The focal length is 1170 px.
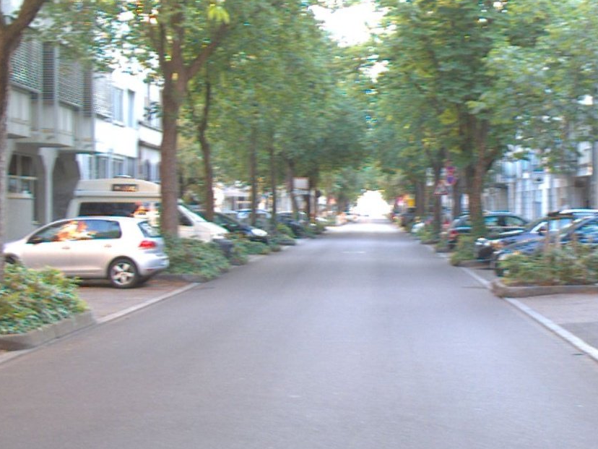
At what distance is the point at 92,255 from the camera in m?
25.6

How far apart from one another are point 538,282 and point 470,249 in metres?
12.2

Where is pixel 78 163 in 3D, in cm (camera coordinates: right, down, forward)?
(-804, -212, 4340)

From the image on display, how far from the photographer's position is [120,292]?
80.4 feet

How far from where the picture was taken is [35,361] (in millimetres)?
13147

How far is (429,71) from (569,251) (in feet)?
47.2

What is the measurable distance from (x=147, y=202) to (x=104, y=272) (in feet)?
27.8

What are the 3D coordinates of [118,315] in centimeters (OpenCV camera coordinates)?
(-289, 139, 1909)

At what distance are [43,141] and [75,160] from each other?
7157 mm

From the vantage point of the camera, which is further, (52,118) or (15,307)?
(52,118)

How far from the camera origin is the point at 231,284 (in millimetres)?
27356

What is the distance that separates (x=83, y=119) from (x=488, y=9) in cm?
1369

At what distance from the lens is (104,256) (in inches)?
1007

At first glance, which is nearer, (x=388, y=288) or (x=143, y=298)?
(x=143, y=298)

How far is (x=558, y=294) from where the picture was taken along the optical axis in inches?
838

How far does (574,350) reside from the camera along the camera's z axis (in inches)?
528

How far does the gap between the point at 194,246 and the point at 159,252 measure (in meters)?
5.11

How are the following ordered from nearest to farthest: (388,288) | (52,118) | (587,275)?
(587,275)
(388,288)
(52,118)

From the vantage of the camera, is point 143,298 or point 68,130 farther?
point 68,130

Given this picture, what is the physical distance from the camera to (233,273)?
103 feet

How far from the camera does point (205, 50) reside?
102ft

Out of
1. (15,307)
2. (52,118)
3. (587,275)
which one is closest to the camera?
(15,307)

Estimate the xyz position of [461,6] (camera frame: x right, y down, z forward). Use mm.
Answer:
(4799, -6117, 33974)
